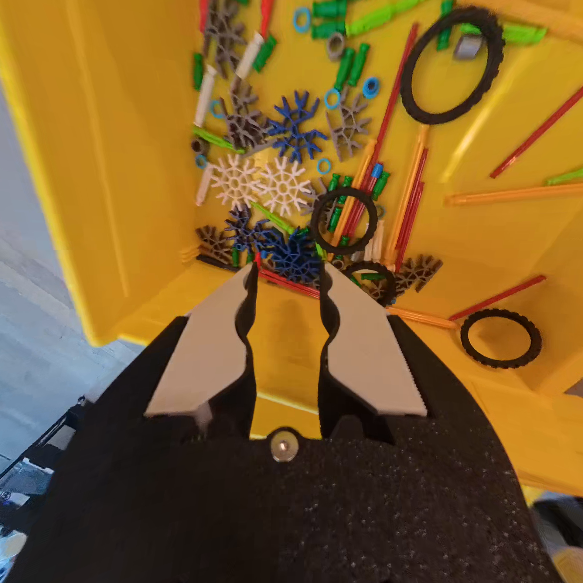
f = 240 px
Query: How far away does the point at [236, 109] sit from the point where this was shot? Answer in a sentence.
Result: In camera coordinates, the point at [236, 109] has a depth of 5.9 inches.
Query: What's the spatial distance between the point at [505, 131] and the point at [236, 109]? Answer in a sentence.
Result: From the point at [505, 131] to the point at [236, 109] it is 6.1 inches.
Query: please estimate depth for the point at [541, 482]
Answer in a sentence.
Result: The camera is separated from the point at [541, 482] by 4.9 inches.
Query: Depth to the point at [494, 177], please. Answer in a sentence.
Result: In camera coordinates, the point at [494, 177] has a depth of 5.7 inches.
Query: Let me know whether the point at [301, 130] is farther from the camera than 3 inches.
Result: Yes.
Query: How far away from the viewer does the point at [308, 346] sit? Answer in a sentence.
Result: The estimated depth of the point at [308, 346] from the camera is 6.4 inches.
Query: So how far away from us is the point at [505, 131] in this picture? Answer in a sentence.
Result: The point at [505, 131] lies at roughly 5.4 inches from the camera.
